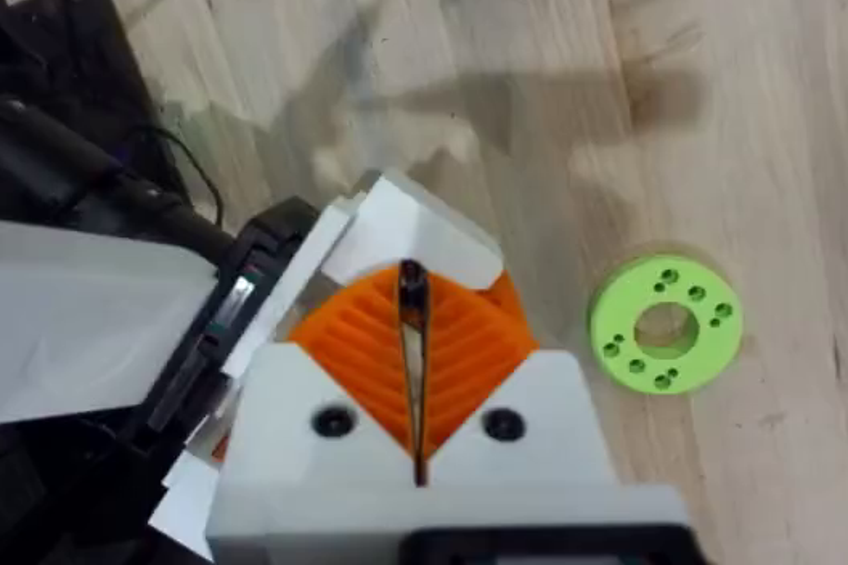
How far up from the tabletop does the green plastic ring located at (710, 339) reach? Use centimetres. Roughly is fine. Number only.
2

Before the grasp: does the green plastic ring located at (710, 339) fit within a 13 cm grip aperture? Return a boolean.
true

